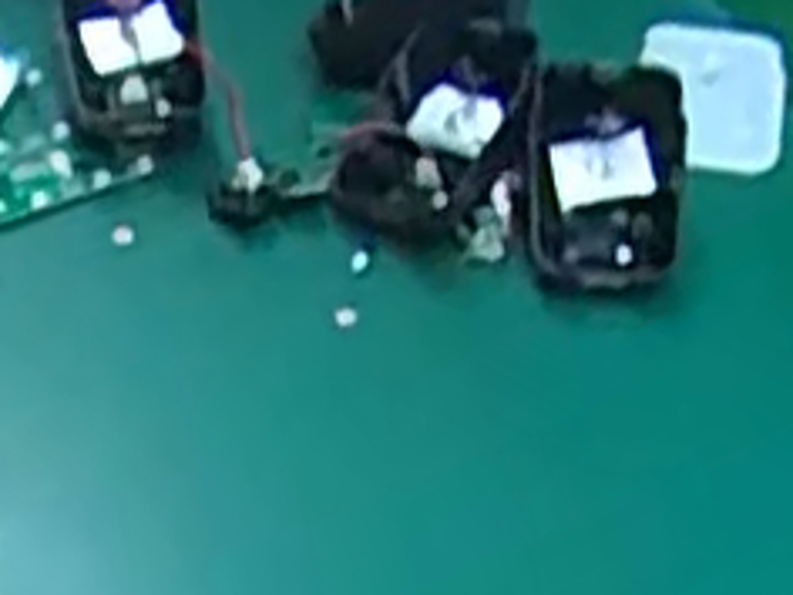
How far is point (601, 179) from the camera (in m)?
0.583
